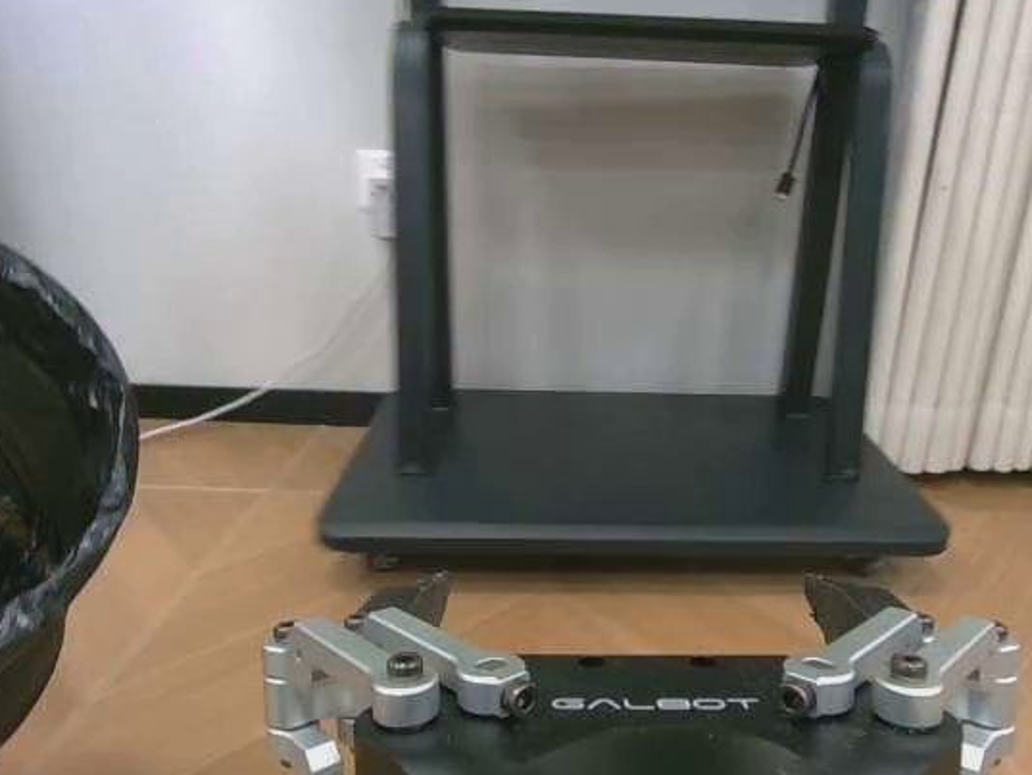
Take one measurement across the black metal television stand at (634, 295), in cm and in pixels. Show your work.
Physical span ≈ 55.5 cm
Endpoints: (634, 18), (634, 552)
Span in the image = 552 - 18 = 534 px
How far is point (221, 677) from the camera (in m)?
0.697
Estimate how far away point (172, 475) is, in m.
1.057
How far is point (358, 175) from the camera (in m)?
1.101
